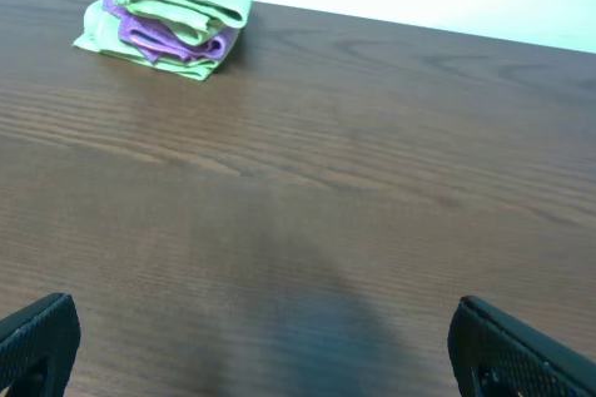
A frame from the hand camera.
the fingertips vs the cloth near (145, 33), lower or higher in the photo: lower
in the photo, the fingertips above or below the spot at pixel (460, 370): above
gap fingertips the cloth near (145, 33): 35 cm
